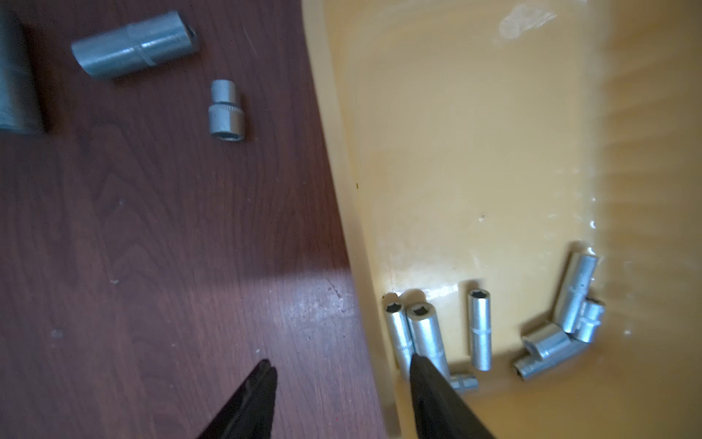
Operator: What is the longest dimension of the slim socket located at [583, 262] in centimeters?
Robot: 4.5
